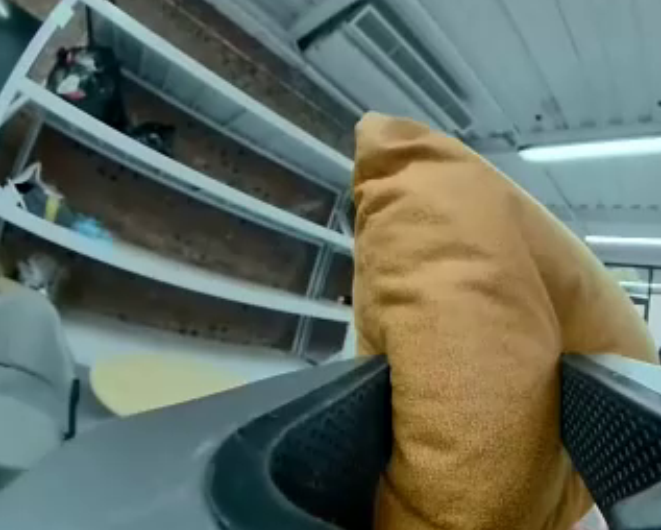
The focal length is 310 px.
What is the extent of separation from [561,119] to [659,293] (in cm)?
440.1

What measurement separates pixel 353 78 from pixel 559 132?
1770mm

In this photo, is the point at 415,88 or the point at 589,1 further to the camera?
the point at 415,88

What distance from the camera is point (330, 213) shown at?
250.9 centimetres

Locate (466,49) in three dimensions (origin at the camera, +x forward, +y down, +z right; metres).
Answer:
(1.662, -1.440, 0.794)

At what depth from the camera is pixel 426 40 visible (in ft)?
5.752

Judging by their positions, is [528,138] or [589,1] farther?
[528,138]

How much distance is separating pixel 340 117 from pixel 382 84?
52.8 cm

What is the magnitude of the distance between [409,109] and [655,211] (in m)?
3.356

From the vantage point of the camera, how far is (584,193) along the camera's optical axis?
2840 millimetres

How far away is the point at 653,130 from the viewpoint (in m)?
1.311

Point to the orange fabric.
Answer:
(466, 401)

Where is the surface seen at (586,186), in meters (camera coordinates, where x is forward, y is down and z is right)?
(2.675, -0.820, 2.820)

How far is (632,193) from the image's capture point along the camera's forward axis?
7.652 ft

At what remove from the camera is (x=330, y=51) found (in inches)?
73.53

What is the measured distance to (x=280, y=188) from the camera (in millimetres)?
2292

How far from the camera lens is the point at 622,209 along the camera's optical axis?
109.24 inches

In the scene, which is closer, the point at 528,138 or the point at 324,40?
the point at 324,40
